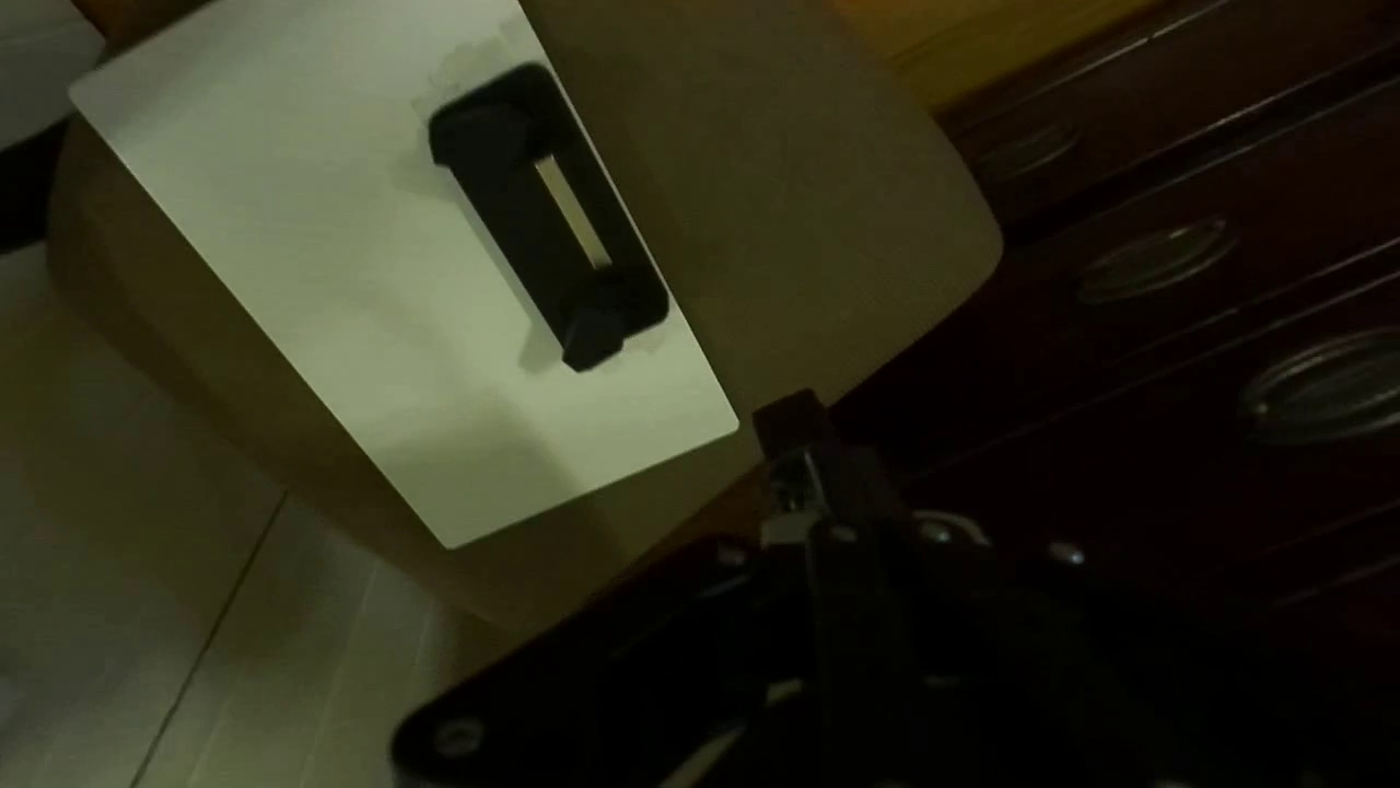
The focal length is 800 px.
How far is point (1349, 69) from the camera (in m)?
0.531
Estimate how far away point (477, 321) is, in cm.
41.3
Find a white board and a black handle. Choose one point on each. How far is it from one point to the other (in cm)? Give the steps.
White board: pixel (259, 113), depth ≈ 35.7 cm
Black handle: pixel (508, 127), depth ≈ 34.8 cm
Gap in the image plane ≈ 11.3 cm
Depth gap = 35.7 - 34.8 = 0.9 cm
Straight-line distance = √(gap in the image plane² + depth gap²) = √(11.3² + 0.9²) = 11.3 cm
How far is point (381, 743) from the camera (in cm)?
67.3
